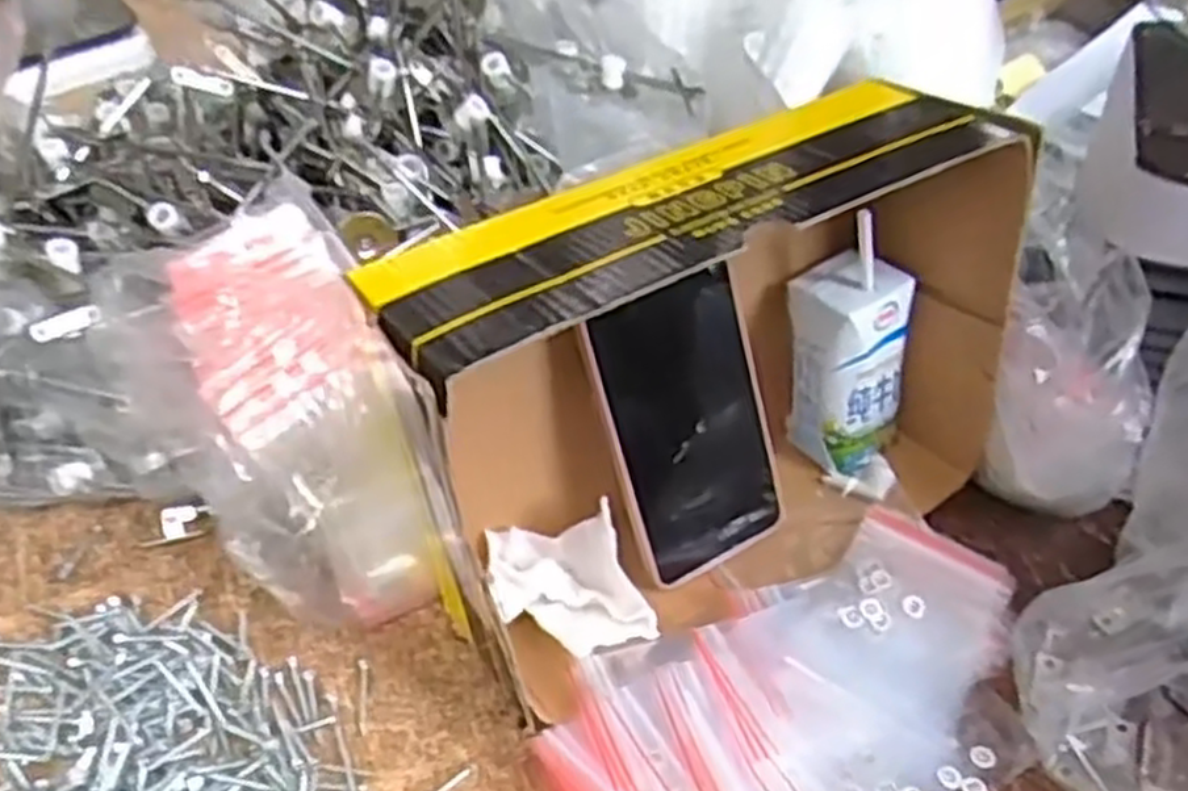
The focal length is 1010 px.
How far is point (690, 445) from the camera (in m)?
0.385
